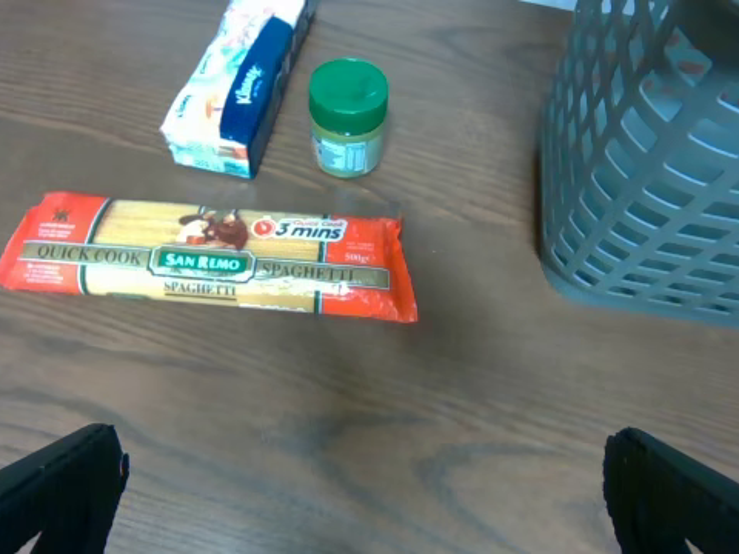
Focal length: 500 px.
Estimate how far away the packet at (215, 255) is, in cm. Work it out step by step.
Physical span ≈ 30.6 cm
Endpoints: (12, 238), (406, 271)
Apparent span = sqrt((406 - 12)^2 + (271 - 238)^2) = 395 px
Distance = focal length * physical span / apparent span = 500 * 30.6 / 395 = 38.7 cm
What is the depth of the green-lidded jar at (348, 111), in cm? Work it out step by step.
Physical span ≈ 9.9 cm
Endpoints: (348, 59), (348, 177)
Apparent span = 177 - 59 = 118 px
Distance = focal length * physical span / apparent span = 500 * 9.9 / 118 = 41.9 cm
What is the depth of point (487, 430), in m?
0.364
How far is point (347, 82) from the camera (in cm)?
40.6
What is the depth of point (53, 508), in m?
0.076
